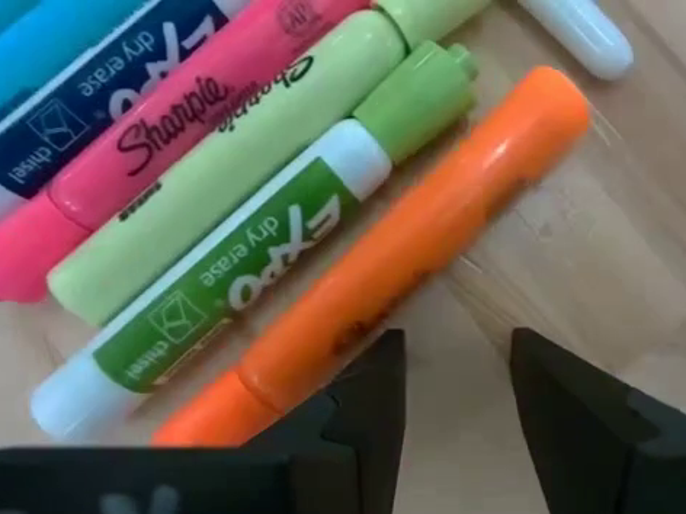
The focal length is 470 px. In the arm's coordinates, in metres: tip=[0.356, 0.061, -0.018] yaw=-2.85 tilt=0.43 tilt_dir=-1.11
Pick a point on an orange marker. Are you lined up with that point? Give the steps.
Orange marker: pixel (515, 145)
Going straight down, the gripper lands at: (460, 342)
Gap right in the picture ≈ 0.011 m
Gap up in the picture ≈ 0.041 m
Picture right, in the arm's axes = (cos(yaw), sin(yaw)) = (cos(-2.85), sin(-2.85)) = (-0.958, -0.287)
Picture up, in the arm's axes = (-sin(yaw), cos(yaw)) = (0.287, -0.958)
Move = gap right × picture right + gap up × picture up = 0.011 × (-0.958, -0.287) + 0.041 × (0.287, -0.958) = (0.001, -0.042) m
New position = tip + move = (0.356, 0.061) + (0.001, -0.042) = (0.357, 0.019) m
Distance to move = √(0.001² + (-0.042)²) = 0.042 m
Lined up (within 0.02 m)? 0.042 ≥ 0.02, so no
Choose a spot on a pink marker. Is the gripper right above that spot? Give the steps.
Pink marker: pixel (10, 260)
Going straight down, the gripper lands at: (460, 342)
Gap right in the picture ≈ -0.102 m
Gap up in the picture ≈ 0.018 m
Picture right, in the arm's axes = (cos(yaw), sin(yaw)) = (cos(-2.85), sin(-2.85)) = (-0.958, -0.287)
Picture up, in the arm's axes = (-sin(yaw), cos(yaw)) = (0.287, -0.958)
Move = gap right × picture right + gap up × picture up = -0.102 × (-0.958, -0.287) + 0.018 × (0.287, -0.958) = (0.103, 0.012) m
New position = tip + move = (0.356, 0.061) + (0.103, 0.012) = (0.459, 0.073) m
Distance to move = √(0.103² + 0.012²) = 0.104 m
Lined up (within 0.02 m)? 0.104 ≥ 0.02, so no
